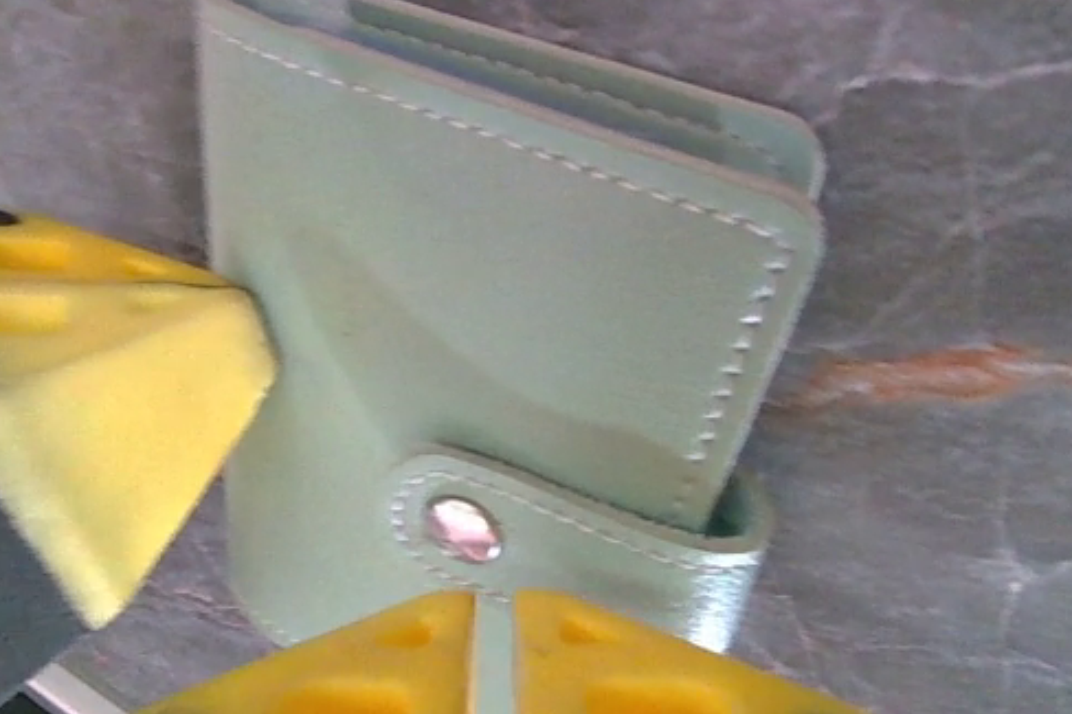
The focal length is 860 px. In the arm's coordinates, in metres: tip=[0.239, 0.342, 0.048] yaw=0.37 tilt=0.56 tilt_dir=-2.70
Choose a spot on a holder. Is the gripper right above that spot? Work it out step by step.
Holder: pixel (486, 293)
Spot straight below the gripper: (543, 571)
Error right in the image ≈ -0.010 m
Error up in the image ≈ 0.033 m
Image right, in the arm's axes = (cos(yaw), sin(yaw)) = (cos(0.37), sin(0.37)) = (0.932, 0.362)
Image up, in the arm's axes = (-sin(yaw), cos(yaw)) = (-0.362, 0.932)
Move = error right * image right + error up * image up = -0.010 * (0.932, 0.362) + 0.033 * (-0.362, 0.932) = (-0.021, 0.027) m
New position = tip + move = (0.239, 0.342) + (-0.021, 0.027) = (0.218, 0.369) m
Length of the move = sqrt((-0.021)^2 + 0.027^2) = 0.034 m
Lined up (within 0.02 m)? 0.034 >= 0.02, so no
